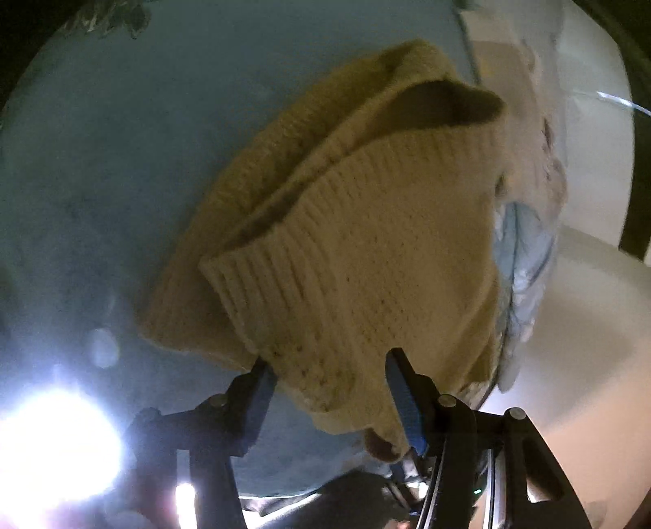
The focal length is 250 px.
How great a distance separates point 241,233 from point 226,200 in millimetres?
16

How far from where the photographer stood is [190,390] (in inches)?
4.59

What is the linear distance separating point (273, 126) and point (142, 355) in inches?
4.87

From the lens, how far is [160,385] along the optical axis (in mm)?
104

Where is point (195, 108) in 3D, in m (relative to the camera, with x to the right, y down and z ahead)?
(-0.054, -0.072, 0.072)

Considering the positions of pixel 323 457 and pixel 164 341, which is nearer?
pixel 164 341

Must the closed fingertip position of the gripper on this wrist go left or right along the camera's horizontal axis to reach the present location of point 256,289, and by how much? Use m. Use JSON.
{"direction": "left", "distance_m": 0.028}

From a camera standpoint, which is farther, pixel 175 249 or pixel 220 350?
pixel 220 350

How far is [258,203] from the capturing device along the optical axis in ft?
0.33

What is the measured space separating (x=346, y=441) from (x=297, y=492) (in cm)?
11.7

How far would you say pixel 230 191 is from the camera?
3.69 inches

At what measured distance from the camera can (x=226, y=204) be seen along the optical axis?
0.310ft

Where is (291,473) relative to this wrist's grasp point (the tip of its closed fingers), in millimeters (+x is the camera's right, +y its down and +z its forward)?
(-40, 172, 84)

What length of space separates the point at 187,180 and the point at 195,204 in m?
0.01

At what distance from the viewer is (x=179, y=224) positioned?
0.09 metres

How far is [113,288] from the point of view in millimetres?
76

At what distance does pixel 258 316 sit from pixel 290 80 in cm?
11.2

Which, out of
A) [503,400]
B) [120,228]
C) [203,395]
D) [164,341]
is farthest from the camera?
[503,400]

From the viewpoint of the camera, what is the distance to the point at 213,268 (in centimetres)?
8.8

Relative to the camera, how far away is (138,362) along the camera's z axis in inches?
3.66

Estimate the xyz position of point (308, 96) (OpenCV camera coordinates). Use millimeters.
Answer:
(-10, -91, 96)

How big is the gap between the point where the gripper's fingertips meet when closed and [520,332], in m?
0.80

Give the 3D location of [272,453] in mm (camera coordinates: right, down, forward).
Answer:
(-49, 149, 180)

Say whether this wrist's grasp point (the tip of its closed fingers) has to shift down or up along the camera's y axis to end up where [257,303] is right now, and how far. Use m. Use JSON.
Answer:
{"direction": "up", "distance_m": 0.027}

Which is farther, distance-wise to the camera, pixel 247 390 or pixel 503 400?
pixel 503 400

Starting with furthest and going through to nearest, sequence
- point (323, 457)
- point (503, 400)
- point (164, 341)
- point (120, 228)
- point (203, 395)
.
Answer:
point (503, 400), point (323, 457), point (203, 395), point (164, 341), point (120, 228)

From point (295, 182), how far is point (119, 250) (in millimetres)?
79
